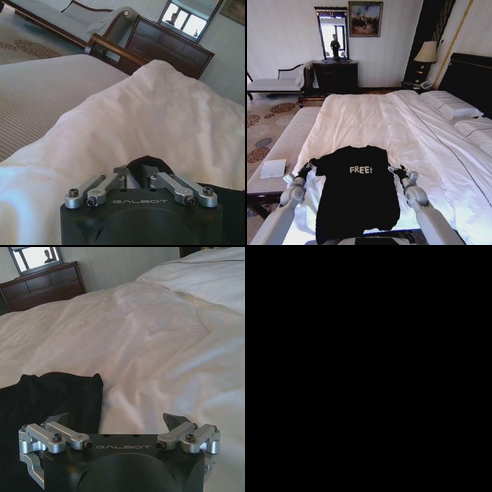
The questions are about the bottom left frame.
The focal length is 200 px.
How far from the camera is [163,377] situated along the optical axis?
320 mm

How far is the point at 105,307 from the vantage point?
0.842 meters

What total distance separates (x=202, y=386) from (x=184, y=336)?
18.9 cm

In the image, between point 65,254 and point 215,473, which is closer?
point 215,473

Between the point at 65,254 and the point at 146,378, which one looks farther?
the point at 65,254

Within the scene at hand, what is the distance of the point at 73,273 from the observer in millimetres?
2671

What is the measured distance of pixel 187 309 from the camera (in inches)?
24.07

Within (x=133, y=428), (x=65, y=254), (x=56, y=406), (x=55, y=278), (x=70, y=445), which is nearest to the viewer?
(x=70, y=445)

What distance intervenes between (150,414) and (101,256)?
3.333 meters

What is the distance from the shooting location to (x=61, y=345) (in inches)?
21.51

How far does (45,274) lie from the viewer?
2.627m

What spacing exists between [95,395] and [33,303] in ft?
9.529

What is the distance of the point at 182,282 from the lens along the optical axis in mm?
787

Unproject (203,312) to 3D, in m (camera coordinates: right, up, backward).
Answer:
(0.229, 0.159, -0.584)

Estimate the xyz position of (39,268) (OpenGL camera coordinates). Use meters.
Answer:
(-1.270, 1.548, -2.973)

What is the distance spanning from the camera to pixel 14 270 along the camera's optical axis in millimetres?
2945

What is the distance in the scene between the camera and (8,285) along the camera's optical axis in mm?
2617

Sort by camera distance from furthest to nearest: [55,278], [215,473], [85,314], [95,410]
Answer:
[55,278], [85,314], [95,410], [215,473]

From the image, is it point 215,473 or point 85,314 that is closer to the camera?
point 215,473

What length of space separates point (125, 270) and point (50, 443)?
3481 mm

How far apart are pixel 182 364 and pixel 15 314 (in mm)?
1393

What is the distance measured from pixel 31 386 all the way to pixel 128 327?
1.052ft

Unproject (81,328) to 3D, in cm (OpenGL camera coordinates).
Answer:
(-13.3, 13.3, -65.0)
